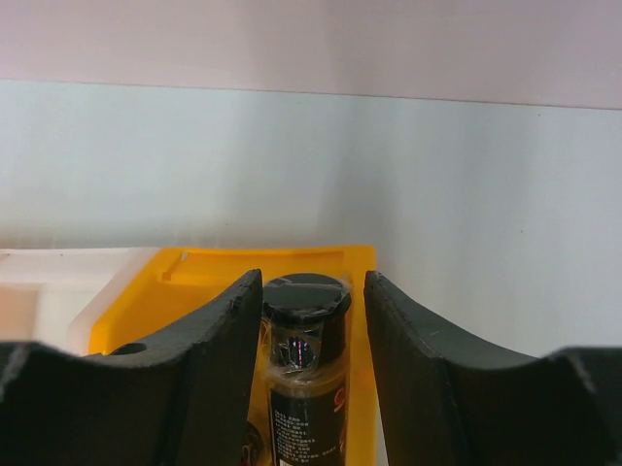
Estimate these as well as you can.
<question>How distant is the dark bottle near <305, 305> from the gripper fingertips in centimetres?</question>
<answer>1.4 centimetres.</answer>
